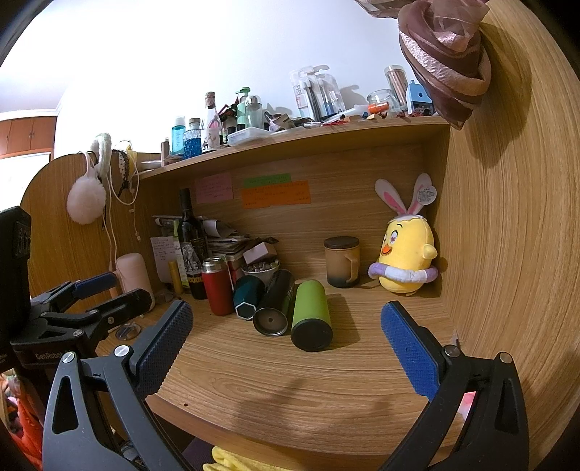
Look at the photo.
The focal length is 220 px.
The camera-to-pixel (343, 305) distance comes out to 471 mm.
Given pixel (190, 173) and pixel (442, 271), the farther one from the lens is pixel (190, 173).
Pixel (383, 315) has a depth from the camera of 104 mm.
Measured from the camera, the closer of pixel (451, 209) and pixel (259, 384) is pixel (259, 384).
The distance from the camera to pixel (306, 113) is 514 mm.
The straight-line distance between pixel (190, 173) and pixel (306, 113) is 359 mm.
